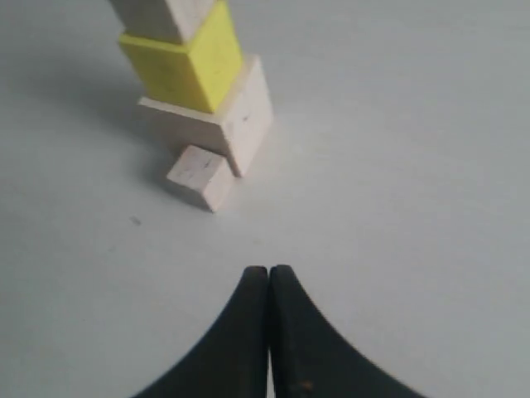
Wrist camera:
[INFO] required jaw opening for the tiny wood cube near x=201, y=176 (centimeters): 5.3
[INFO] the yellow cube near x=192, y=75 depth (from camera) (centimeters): 29.3
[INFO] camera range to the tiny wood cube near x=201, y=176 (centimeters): 34.4
